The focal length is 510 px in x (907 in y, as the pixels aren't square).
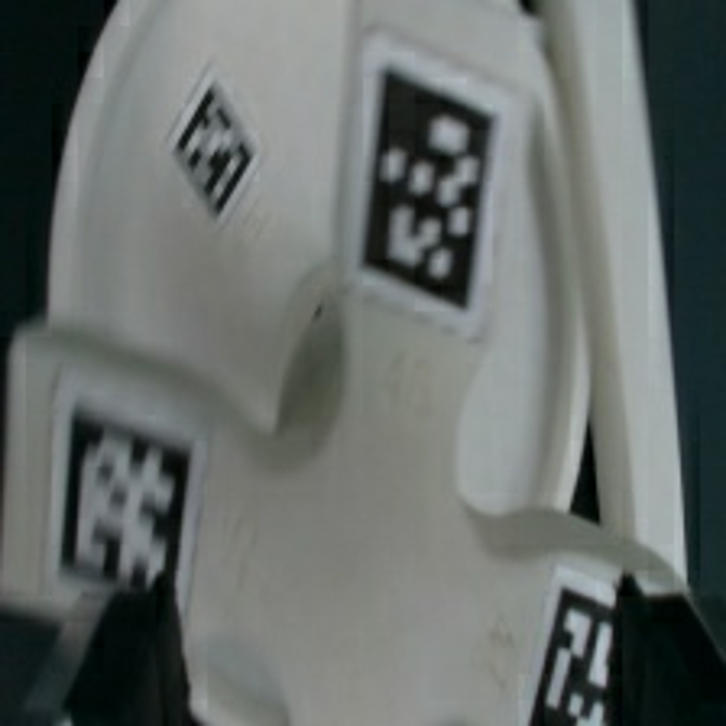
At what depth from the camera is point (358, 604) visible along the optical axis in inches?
4.16

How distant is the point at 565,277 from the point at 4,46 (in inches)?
8.48

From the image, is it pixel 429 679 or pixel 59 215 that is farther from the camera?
pixel 59 215

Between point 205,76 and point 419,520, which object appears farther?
point 205,76

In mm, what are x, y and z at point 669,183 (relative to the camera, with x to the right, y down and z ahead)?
(125, -41, 214)

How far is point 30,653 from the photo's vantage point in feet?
0.720

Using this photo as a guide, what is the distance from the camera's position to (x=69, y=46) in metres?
0.183

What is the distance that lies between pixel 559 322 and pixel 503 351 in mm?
24

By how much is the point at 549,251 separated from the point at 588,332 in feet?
0.080

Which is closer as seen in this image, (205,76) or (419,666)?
(419,666)

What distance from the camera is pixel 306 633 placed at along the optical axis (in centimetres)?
10.6

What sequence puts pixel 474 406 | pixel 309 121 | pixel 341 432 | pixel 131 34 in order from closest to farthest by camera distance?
1. pixel 341 432
2. pixel 131 34
3. pixel 309 121
4. pixel 474 406

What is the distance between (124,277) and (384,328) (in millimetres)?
135

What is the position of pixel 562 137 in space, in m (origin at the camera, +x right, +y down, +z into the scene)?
(0.075, -0.047, 0.197)

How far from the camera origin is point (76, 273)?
180mm

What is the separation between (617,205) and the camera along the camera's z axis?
188 mm

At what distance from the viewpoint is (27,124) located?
0.608 feet

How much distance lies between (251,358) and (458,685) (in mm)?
123

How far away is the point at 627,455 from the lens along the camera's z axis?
205 mm

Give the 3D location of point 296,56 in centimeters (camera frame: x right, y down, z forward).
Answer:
(-2.6, -6.2, 18.8)

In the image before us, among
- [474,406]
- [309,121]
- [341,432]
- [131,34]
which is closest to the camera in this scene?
[341,432]

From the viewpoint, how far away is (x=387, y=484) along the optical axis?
0.336 ft

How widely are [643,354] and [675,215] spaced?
0.046m
